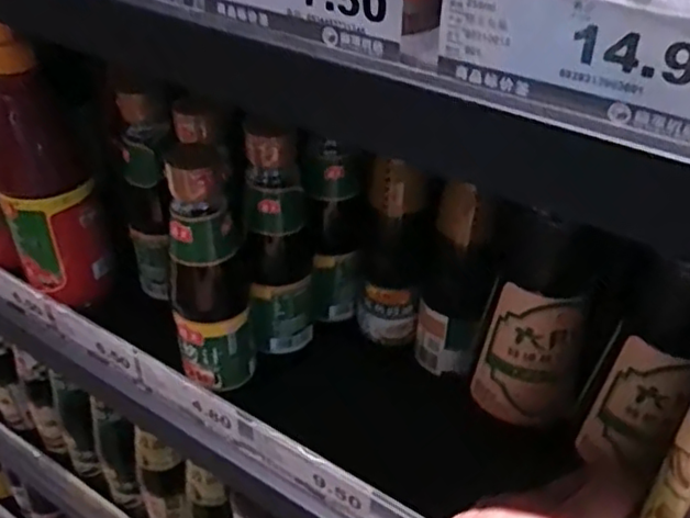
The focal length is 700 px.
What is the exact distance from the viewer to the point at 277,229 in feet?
1.50

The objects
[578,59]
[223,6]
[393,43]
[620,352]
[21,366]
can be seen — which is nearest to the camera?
[578,59]

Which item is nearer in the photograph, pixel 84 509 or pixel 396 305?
pixel 396 305

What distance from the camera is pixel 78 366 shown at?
1.863 feet

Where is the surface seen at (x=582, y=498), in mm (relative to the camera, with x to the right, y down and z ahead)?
(118, 119, 347)

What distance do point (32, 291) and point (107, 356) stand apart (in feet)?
0.29

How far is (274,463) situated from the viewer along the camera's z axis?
0.46 m

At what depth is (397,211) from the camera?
0.47 meters

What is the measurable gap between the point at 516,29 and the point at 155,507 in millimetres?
612

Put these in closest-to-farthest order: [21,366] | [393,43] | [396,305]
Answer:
[393,43] → [396,305] → [21,366]

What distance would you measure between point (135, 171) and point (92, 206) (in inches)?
3.01

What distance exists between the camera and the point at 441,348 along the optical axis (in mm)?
493

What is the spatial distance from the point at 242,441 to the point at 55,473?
407 mm

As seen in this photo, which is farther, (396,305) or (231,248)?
(396,305)

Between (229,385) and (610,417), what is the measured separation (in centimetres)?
24.8

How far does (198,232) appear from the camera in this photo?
1.372 ft

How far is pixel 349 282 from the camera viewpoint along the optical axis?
0.53 metres

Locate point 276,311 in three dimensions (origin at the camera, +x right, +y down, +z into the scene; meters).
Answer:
(-0.048, 0.036, 0.488)

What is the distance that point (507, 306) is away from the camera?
0.41 meters

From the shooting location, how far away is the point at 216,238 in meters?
0.42

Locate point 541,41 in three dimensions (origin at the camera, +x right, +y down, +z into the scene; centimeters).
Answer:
(5.9, -6.5, 21.0)

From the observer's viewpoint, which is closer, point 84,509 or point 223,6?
point 223,6

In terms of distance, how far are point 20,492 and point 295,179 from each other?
85.0 centimetres
